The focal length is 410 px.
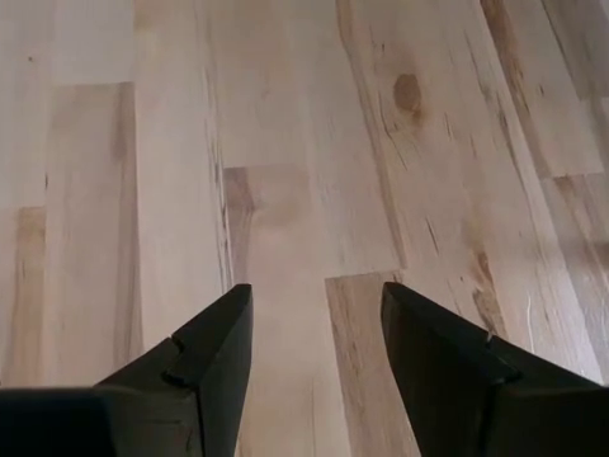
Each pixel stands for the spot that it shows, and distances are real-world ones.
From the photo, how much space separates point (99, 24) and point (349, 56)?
0.15m

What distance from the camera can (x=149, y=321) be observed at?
0.19 m

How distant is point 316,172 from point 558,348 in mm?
151

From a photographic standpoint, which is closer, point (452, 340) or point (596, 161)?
point (452, 340)

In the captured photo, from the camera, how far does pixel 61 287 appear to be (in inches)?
7.41

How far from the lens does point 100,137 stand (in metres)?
0.21

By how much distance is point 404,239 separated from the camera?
0.22 metres

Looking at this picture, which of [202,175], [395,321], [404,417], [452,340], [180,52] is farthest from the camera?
[180,52]

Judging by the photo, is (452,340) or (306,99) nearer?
(452,340)

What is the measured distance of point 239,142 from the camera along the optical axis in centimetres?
22.3

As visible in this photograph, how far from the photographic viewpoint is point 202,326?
0.258ft

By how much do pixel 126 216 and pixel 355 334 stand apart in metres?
0.13

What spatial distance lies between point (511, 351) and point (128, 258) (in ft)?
0.57

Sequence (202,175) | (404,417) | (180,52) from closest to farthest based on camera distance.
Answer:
(404,417) → (202,175) → (180,52)

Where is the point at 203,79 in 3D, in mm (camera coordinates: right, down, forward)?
(-58, -85, 233)

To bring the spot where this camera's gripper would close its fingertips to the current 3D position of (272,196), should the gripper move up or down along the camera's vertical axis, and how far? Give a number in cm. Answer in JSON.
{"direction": "up", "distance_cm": 3.6}

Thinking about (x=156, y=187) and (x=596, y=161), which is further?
(x=596, y=161)

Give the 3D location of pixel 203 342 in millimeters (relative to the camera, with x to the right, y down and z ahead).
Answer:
(-18, 20, 72)

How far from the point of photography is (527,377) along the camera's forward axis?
0.202 feet

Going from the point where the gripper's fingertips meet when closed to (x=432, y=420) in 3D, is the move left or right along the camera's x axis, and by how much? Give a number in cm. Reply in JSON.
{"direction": "right", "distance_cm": 1.9}

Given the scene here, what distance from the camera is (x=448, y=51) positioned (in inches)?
10.26

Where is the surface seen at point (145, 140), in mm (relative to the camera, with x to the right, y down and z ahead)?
(-85, -47, 217)

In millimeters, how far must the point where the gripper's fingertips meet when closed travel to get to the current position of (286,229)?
105

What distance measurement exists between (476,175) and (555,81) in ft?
0.30

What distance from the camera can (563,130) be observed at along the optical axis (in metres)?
0.25

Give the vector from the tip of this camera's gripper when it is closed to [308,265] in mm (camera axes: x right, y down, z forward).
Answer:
(-3, 0, 97)

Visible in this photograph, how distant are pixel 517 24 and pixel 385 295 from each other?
25.6cm
